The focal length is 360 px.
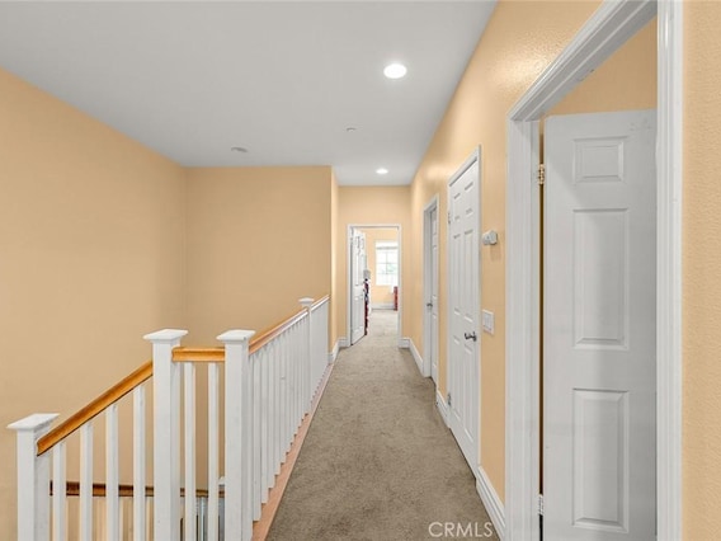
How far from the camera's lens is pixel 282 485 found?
86.7 inches

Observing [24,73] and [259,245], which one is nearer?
[24,73]

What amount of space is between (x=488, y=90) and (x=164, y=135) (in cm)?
332

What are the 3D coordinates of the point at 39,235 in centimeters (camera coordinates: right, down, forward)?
(-251, -27, 285)

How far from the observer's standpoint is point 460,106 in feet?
8.72

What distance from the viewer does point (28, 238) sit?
275 cm

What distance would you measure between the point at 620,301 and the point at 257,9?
2.24m

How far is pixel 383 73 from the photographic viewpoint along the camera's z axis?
2.53m

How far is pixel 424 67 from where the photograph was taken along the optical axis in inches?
97.5

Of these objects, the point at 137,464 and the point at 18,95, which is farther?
the point at 18,95

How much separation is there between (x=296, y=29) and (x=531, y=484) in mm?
2624

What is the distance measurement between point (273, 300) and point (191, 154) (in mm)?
2108

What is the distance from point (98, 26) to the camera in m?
2.04

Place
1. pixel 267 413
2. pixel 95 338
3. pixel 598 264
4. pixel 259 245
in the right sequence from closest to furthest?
pixel 598 264
pixel 267 413
pixel 95 338
pixel 259 245

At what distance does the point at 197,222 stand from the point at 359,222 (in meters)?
2.53

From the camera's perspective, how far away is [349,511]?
2006 mm

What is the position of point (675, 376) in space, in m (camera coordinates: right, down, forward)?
(0.69, 0.23, 0.78)

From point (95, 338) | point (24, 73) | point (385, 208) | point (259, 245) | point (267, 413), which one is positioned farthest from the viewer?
point (385, 208)

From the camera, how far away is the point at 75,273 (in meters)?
3.22

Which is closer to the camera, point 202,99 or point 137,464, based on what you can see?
point 137,464

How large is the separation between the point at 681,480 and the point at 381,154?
4.13m

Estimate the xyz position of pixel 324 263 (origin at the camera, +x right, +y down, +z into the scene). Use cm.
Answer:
(-49, -9, 493)

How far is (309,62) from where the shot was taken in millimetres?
2411
